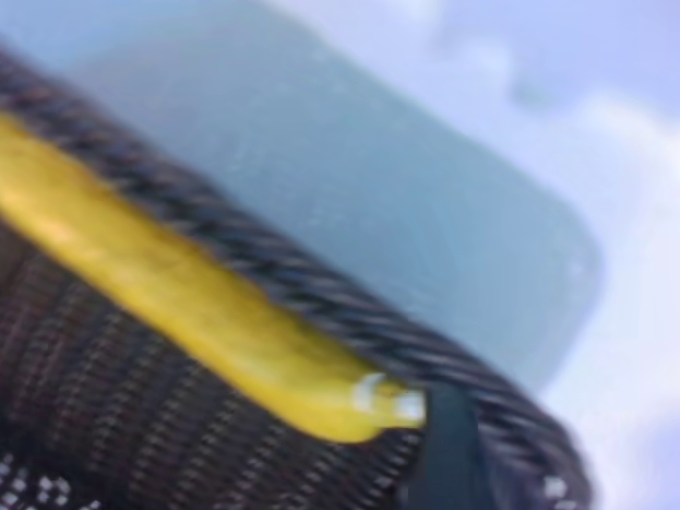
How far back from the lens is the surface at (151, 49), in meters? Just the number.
0.299
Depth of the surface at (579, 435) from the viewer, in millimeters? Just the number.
296
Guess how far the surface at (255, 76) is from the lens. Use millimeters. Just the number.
296
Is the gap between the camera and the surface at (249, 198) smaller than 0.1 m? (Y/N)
N
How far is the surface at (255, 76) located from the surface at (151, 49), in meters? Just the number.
0.058
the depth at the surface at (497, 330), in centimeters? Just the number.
29.5
